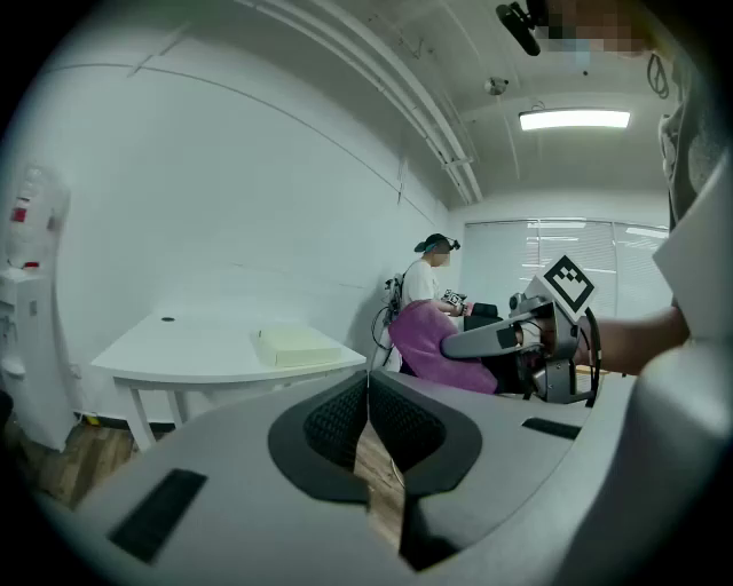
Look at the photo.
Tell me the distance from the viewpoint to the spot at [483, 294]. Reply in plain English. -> The camera is 2.53 m from the spot at [483, 294].
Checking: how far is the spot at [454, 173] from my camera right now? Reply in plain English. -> Roughly 2.10 m from the viewpoint.
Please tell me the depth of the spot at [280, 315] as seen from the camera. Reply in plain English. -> Close to 1.06 m.
